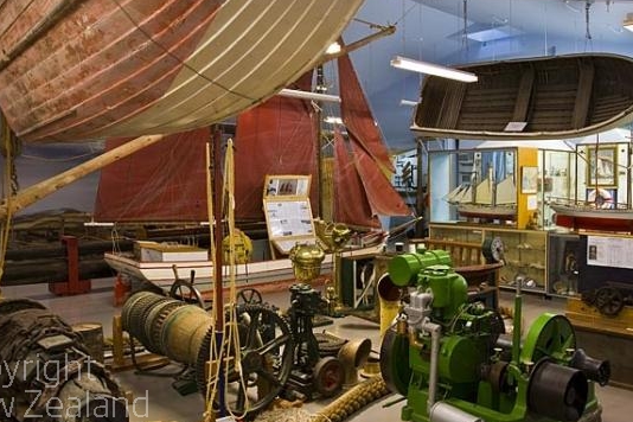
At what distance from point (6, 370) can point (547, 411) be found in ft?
9.91

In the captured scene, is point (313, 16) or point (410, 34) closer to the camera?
point (313, 16)

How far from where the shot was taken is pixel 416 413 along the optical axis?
3.37 m

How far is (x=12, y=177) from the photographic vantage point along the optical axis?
12.9 feet

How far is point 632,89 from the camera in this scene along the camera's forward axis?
210 inches

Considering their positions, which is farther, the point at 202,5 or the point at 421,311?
the point at 421,311

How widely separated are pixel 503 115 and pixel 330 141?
6214mm

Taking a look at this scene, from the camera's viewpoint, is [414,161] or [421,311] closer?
[421,311]

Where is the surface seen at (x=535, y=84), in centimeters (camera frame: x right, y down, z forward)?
(259, -150, 634)

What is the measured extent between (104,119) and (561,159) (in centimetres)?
951

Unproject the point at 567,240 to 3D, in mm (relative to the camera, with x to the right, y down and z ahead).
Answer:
(3429, 397, 7325)

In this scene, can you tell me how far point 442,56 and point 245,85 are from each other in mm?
15346

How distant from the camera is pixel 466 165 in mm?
10040

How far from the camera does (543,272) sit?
774cm

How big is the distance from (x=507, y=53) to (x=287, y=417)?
13.1 m

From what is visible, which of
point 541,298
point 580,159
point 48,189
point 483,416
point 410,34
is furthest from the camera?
point 410,34

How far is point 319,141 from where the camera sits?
9.84 meters

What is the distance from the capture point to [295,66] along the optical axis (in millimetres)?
1430

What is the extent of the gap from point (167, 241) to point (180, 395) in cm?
535

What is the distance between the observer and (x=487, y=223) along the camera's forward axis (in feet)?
28.2

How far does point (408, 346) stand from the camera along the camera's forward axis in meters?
3.66

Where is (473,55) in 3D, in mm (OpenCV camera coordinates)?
(4527, -4491, 15507)

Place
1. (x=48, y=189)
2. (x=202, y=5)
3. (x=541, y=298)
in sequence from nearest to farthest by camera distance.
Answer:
(x=202, y=5) → (x=48, y=189) → (x=541, y=298)
